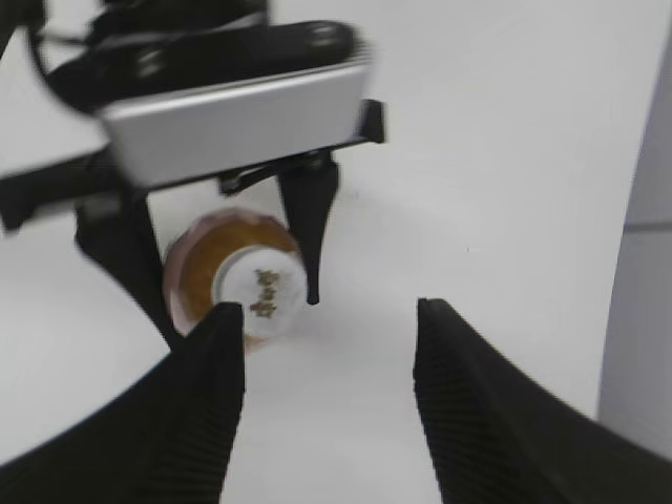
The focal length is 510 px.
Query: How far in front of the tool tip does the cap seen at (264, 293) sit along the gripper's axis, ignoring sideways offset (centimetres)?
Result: 5.3
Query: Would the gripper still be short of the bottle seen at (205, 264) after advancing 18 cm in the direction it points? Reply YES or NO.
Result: NO
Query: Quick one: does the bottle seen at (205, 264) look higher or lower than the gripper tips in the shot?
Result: higher
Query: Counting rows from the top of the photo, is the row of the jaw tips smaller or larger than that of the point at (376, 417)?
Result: smaller
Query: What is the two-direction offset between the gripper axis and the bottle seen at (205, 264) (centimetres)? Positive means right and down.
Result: [-5.1, 2.7]
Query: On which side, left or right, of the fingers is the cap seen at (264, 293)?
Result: left
